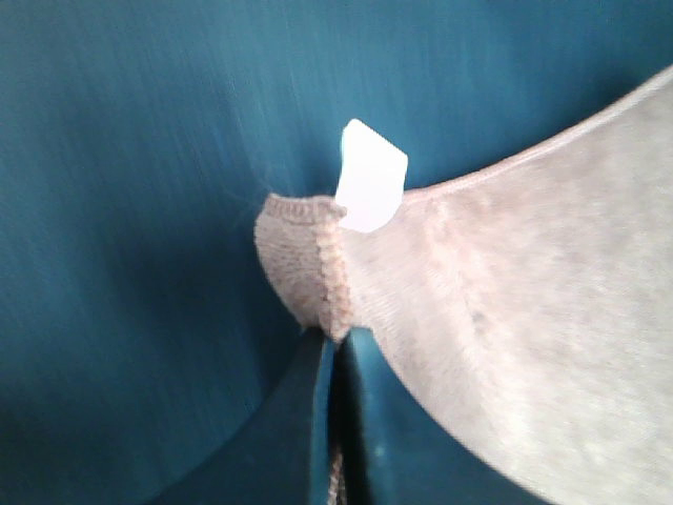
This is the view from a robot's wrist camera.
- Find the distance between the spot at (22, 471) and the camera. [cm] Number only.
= 16.5
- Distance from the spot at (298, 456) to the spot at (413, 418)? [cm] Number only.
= 2.1
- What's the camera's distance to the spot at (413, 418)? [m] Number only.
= 0.082
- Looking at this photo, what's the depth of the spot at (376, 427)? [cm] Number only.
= 7.8
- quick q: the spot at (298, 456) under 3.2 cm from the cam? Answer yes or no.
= No
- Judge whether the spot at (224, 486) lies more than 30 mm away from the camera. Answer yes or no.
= Yes
